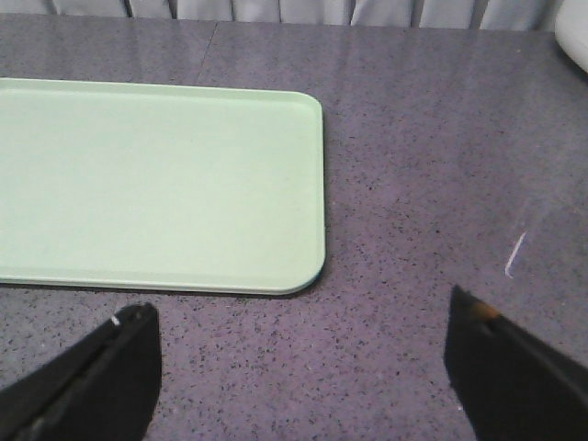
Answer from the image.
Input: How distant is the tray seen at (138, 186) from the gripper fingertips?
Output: Around 31.0 cm
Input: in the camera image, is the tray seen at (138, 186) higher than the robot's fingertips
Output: Yes
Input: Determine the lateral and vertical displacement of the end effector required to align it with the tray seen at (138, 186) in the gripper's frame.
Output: 13.7 cm left / 4.7 cm down
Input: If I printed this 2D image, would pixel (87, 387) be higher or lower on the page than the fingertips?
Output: Lower
